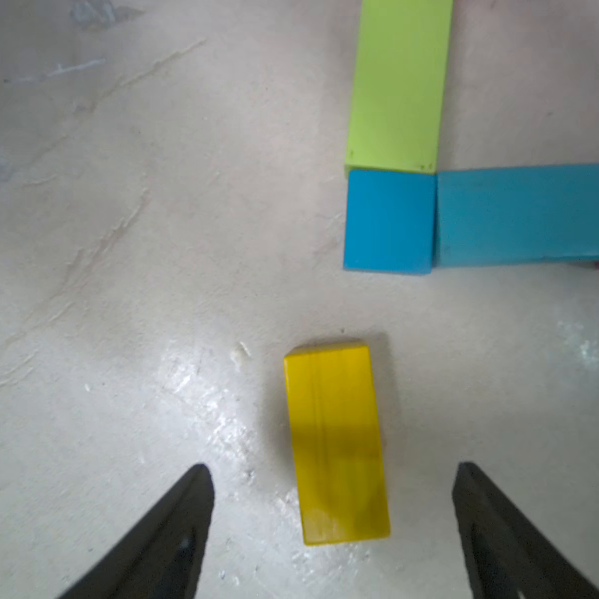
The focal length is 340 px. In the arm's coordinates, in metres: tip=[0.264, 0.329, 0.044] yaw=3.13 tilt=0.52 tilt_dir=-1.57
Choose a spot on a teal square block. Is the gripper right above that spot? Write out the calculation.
Teal square block: pixel (388, 220)
Where the gripper would land: (336, 462)
Gap right in the image ≈ 0.017 m
Gap up in the image ≈ 0.074 m
Image right, in the arm's axes = (cos(yaw), sin(yaw)) = (cos(3.13), sin(3.13)) = (-1.000, 0.012)
Image up, in the arm's axes = (-sin(yaw), cos(yaw)) = (-0.012, -1.000)
Move = gap right × image right + gap up × image up = 0.017 × (-1.000, 0.012) + 0.074 × (-0.012, -1.000) = (-0.018, -0.074) m
Target = tip + move = (0.264, 0.329) + (-0.018, -0.074) = (0.246, 0.255) m
Length of the move = √((-0.018)² + (-0.074)²) = 0.076 m
Lined up (within 0.02 m)? 0.076 ≥ 0.02, so no
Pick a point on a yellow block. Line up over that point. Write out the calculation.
Yellow block: pixel (334, 440)
Where the gripper would land: (336, 462)
Gap right in the image ≈ 0.000 m
Gap up in the image ≈ 0.006 m
Image right, in the arm's axes = (cos(yaw), sin(yaw)) = (cos(3.13), sin(3.13)) = (-1.000, 0.012)
Image up, in the arm's axes = (-sin(yaw), cos(yaw)) = (-0.012, -1.000)
Move = gap right × image right + gap up × image up = 0.000 × (-1.000, 0.012) + 0.006 × (-0.012, -1.000) = (0.000, -0.006) m
Target = tip + move = (0.264, 0.329) + (0.000, -0.006) = (0.264, 0.323) m
Length of the move = √(0.000² + (-0.006)²) = 0.006 m
Lined up already (within 0.02 m)? 0.006 < 0.02, so yes
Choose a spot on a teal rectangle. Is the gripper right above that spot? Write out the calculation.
Teal rectangle: pixel (530, 216)
Where the gripper would land: (336, 462)
Gap right in the image ≈ 0.063 m
Gap up in the image ≈ 0.076 m
Image right, in the arm's axes = (cos(yaw), sin(yaw)) = (cos(3.13), sin(3.13)) = (-1.000, 0.012)
Image up, in the arm's axes = (-sin(yaw), cos(yaw)) = (-0.012, -1.000)
Move = gap right × image right + gap up × image up = 0.063 × (-1.000, 0.012) + 0.076 × (-0.012, -1.000) = (-0.064, -0.075) m
Target = tip + move = (0.264, 0.329) + (-0.064, -0.075) = (0.200, 0.254) m
Length of the move = √((-0.064)² + (-0.075)²) = 0.099 m
Lined up (within 0.02 m)? 0.099 ≥ 0.02, so no
